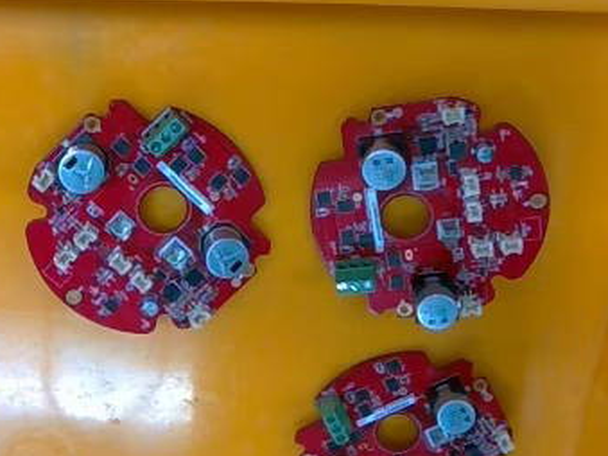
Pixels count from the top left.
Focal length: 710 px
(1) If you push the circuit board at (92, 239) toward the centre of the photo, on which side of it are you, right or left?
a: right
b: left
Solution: b
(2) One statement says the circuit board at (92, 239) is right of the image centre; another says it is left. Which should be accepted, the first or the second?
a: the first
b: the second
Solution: b
